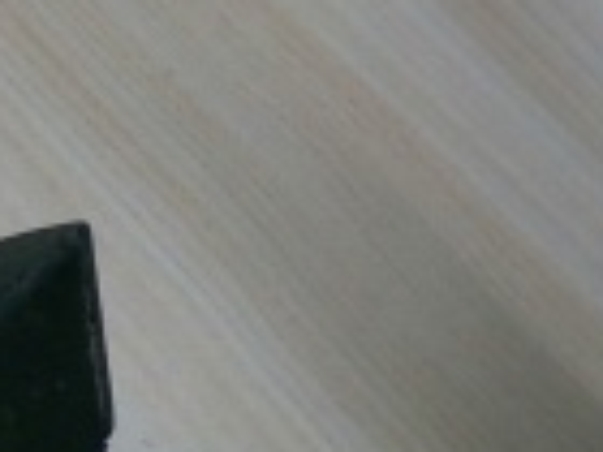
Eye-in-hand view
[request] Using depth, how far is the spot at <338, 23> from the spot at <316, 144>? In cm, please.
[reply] 2.5
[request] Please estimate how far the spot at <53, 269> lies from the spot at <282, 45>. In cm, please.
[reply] 10.9
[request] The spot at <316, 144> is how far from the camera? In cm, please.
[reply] 17.9
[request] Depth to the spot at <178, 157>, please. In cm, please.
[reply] 18.5
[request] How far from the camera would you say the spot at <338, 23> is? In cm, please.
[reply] 18.3
